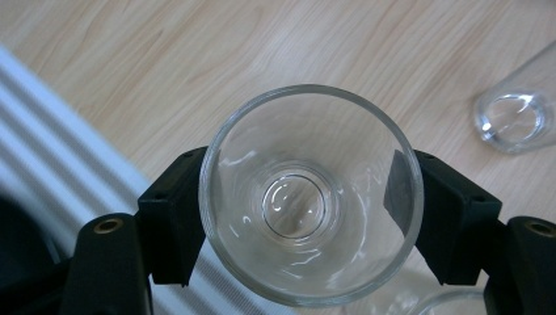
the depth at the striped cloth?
About 9.6 inches from the camera.
